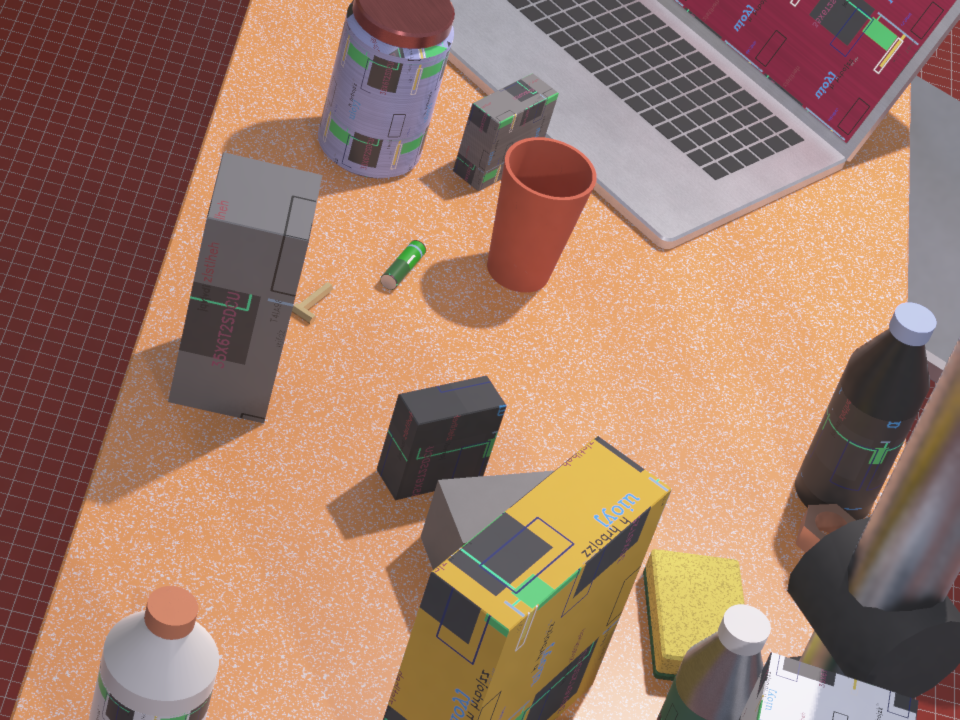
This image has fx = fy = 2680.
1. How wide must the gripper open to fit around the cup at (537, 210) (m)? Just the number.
0.06
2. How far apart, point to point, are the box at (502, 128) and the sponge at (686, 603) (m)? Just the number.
0.45
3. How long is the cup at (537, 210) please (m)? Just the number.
0.12
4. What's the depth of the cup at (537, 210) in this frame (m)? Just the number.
1.99
